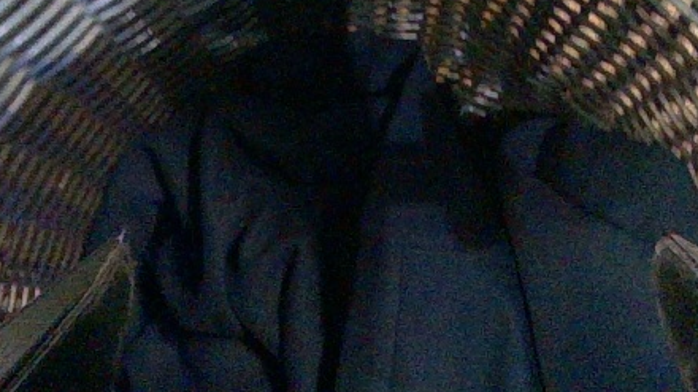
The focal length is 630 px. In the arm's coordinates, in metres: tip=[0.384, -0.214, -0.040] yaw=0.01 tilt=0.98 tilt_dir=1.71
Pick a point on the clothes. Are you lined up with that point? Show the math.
Clothes: pixel (452, 359)
Where the gripper would land if it went straight down: (420, 350)
Offset right in the picture ≈ 0.013 m
Offset up in the picture ≈ -0.003 m
Picture right, in the arm's axes = (cos(yaw), sin(yaw)) = (cos(0.01), sin(0.01)) = (1.000, 0.010)
Picture up, in the arm's axes = (-sin(yaw), cos(yaw)) = (-0.010, 1.000)
Move = offset right * picture right + offset up * picture up = 0.013 * (1.000, 0.010) + (-0.003) * (-0.010, 1.000) = (0.013, -0.003) m
New position = tip + move = (0.384, -0.214) + (0.013, -0.003) = (0.397, -0.217) m
Distance to move = sqrt(0.013^2 + (-0.003)^2) = 0.013 m
Lined up (within 0.02 m)? 0.013 < 0.02, so yes
